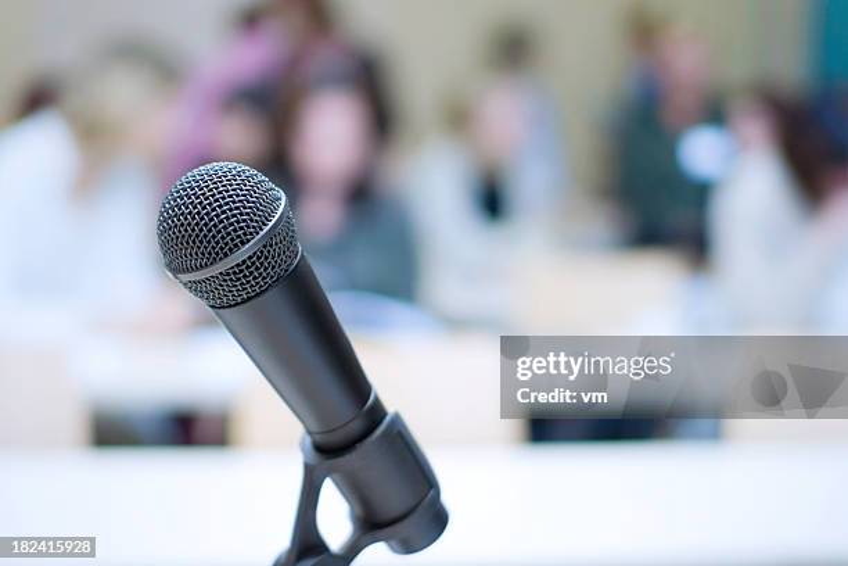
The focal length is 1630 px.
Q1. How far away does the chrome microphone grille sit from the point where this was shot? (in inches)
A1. I'd estimate 22.6 inches.

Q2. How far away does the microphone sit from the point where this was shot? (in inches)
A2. I'd estimate 22.9 inches.

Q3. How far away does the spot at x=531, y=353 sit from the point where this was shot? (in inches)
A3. I'd estimate 27.3 inches.

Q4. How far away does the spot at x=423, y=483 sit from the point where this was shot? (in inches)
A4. I'd estimate 24.0 inches.

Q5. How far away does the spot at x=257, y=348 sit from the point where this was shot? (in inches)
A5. I'd estimate 22.9 inches.

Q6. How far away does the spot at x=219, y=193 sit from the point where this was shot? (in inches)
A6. I'd estimate 22.8 inches.

